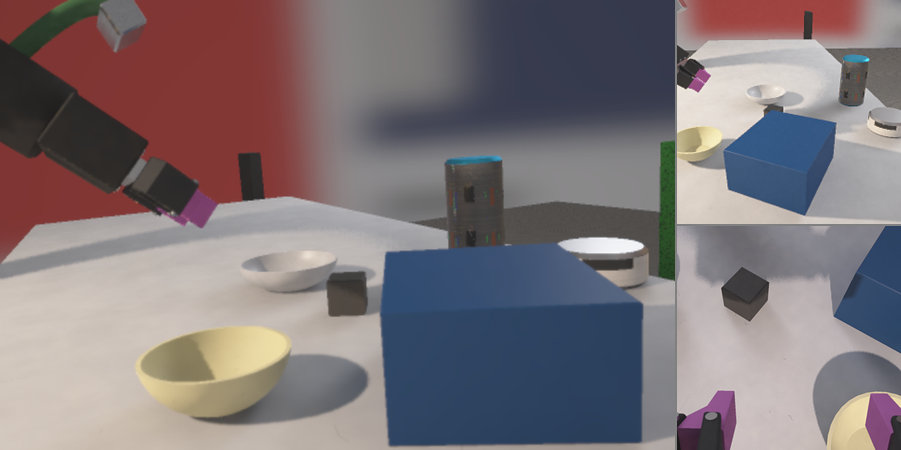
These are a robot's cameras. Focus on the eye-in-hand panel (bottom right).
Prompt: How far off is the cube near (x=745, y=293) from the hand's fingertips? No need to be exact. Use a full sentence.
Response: Measured at the fingertips, my distance to the cube near (x=745, y=293) is 6 inches.

